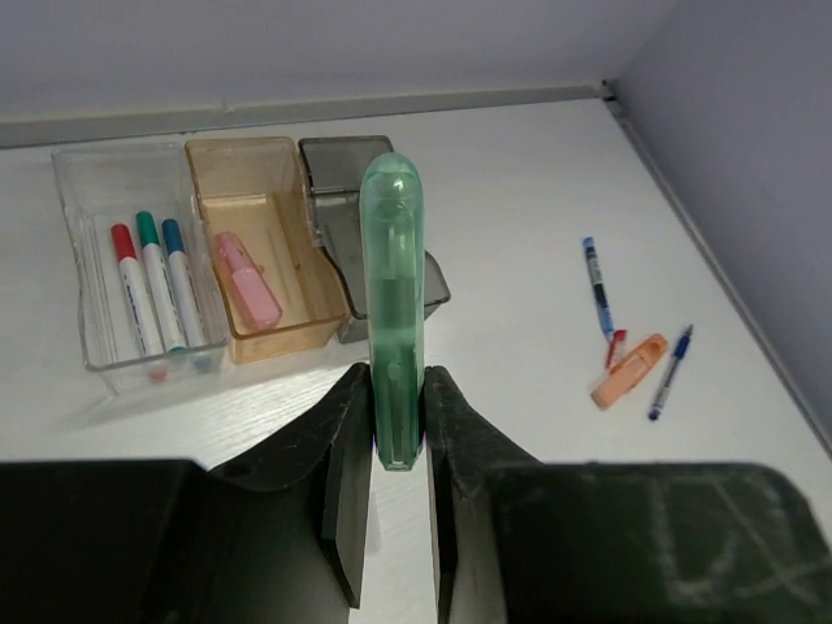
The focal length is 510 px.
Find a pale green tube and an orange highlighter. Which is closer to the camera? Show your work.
Pale green tube: pixel (391, 187), depth ≈ 10.5 cm
Orange highlighter: pixel (625, 376), depth ≈ 48.8 cm
Comparison: 10.5 < 48.8
Closer: pale green tube
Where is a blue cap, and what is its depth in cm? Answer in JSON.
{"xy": [172, 234], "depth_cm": 38.7}
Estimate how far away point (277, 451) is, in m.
0.08
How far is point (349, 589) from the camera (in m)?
0.07
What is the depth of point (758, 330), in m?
0.61
